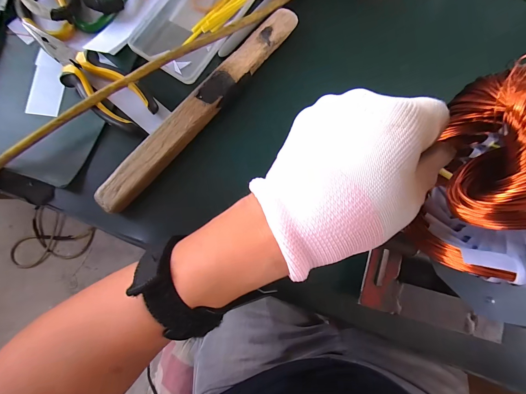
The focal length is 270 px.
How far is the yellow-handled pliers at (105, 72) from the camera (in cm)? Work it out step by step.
Edges: (21, 19), (148, 133)
Physical size across the line of sight ≈ 17.5 cm
Apparent size = sqrt((148 - 21)^2 + (133 - 19)^2) = 171 px
Distance = focal length * physical size / apparent size = 270 * 17.5 / 171 = 27.6 cm
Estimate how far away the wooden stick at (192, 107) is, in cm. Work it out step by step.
Edges: (295, 13), (100, 207)
Physical size across the line of sight ≈ 28.3 cm
Apparent size = sqrt((295 - 100)^2 + (207 - 13)^2) = 275 px
Distance = focal length * physical size / apparent size = 270 * 28.3 / 275 = 27.8 cm
